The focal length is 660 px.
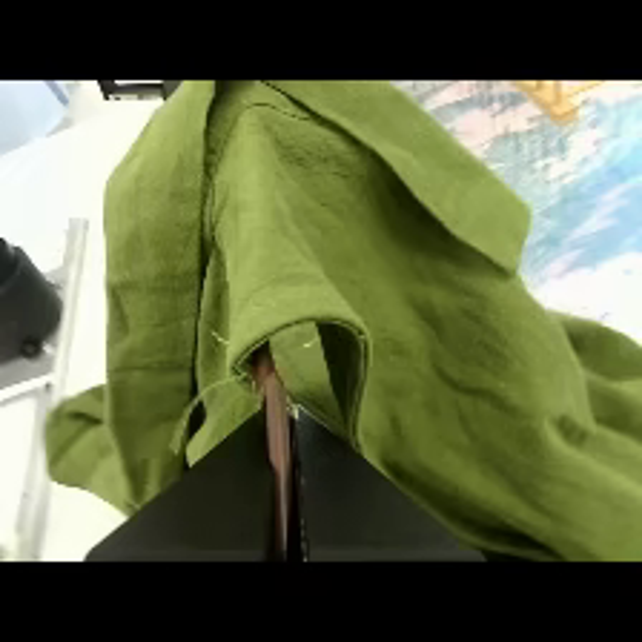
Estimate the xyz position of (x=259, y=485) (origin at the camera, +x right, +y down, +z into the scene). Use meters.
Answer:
(-0.003, 0.024, 0.119)

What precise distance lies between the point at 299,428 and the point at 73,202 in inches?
33.69

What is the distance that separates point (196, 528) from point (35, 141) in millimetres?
1177

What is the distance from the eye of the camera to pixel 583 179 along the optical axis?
56.4 centimetres

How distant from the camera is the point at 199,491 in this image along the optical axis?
0.382ft

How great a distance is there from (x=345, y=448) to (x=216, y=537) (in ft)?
0.12

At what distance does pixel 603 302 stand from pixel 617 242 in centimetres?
6.6

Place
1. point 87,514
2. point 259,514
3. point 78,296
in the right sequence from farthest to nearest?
1. point 78,296
2. point 87,514
3. point 259,514

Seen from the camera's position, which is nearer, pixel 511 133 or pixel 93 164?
pixel 511 133

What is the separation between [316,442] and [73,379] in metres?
0.53

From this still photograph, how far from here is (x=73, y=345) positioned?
66.4 cm

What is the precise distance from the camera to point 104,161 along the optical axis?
0.97m

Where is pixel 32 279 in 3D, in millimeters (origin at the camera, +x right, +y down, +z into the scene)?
(-244, -76, 653)

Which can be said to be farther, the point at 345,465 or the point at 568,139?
the point at 568,139

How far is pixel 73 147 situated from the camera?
105.8 centimetres

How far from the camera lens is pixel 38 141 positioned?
113.1 cm

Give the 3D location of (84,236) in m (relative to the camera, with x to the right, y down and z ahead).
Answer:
(-0.243, -0.150, 0.825)

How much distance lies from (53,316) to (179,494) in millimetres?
602

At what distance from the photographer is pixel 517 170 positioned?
23.76 inches

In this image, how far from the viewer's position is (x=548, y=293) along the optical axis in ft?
1.59

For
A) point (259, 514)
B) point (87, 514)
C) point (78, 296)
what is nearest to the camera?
point (259, 514)

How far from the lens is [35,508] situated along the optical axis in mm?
522

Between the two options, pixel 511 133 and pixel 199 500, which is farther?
pixel 511 133
